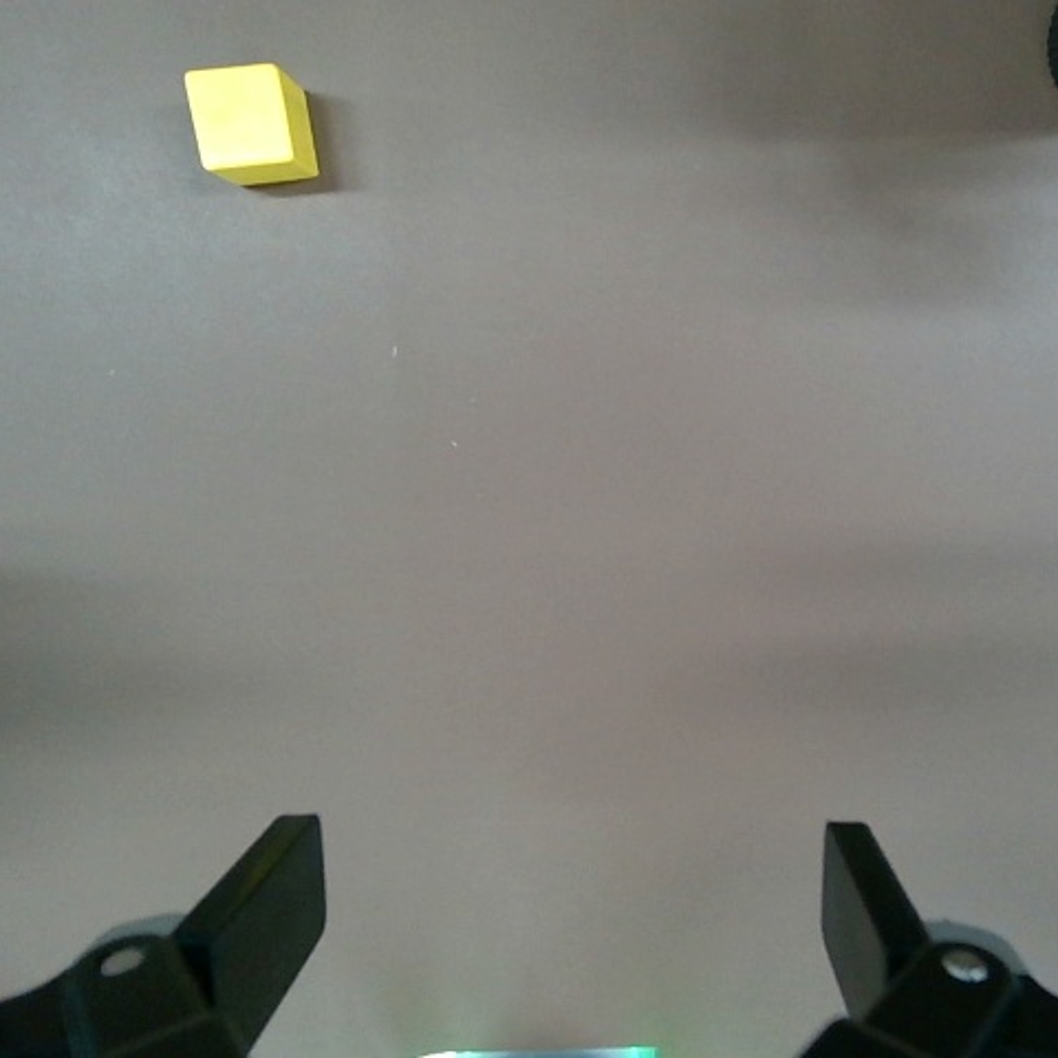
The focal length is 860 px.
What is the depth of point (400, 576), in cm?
56.2
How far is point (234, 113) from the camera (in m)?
0.446
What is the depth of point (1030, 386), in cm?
56.4
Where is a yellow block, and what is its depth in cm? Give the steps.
Position in the image: (247, 109)
Edge pixels: (196, 134), (307, 113)
Size in pixels = √((307 − 196)² + (134 − 113)²) = 113 px
Physical size ≈ 6.0 cm
Depth = focal length × physical size ÷ size in pixels = 860 × 6.0 ÷ 113 = 45.7 cm
